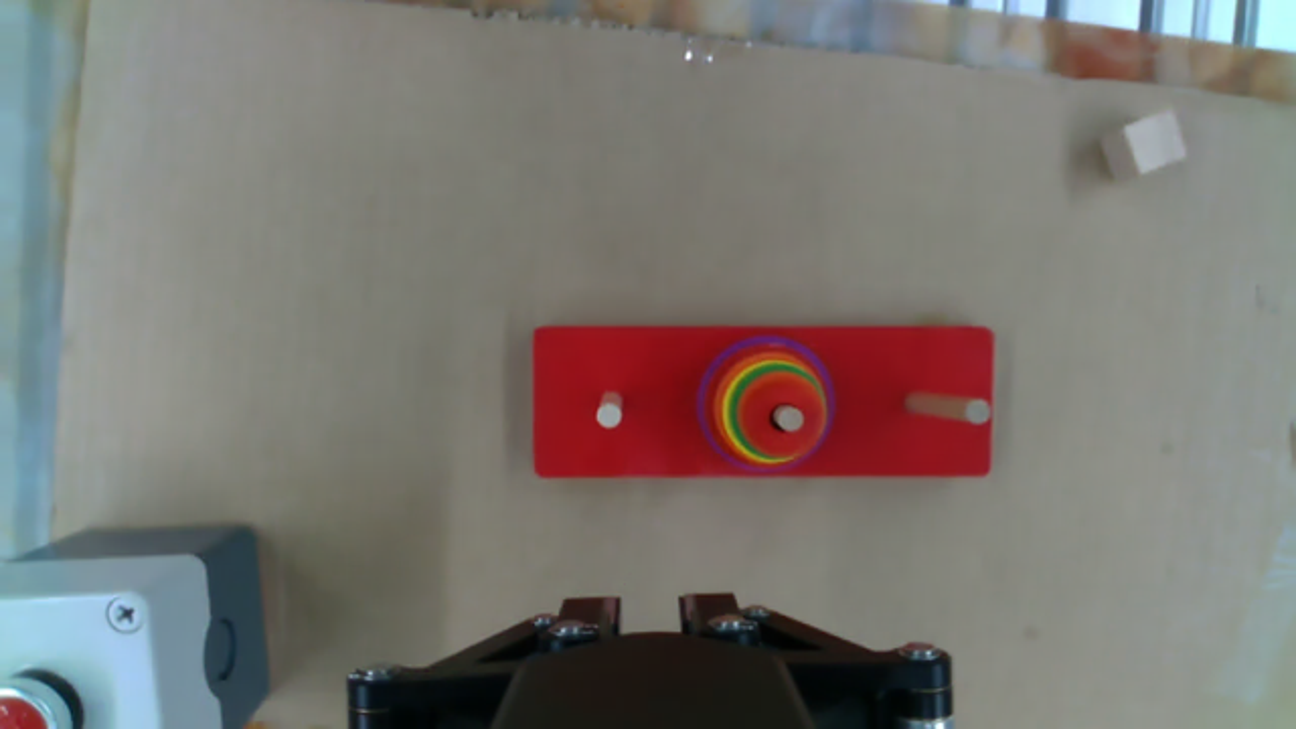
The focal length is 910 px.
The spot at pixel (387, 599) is 0.000 meters above the tabletop.
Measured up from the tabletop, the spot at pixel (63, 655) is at 0.083 meters.
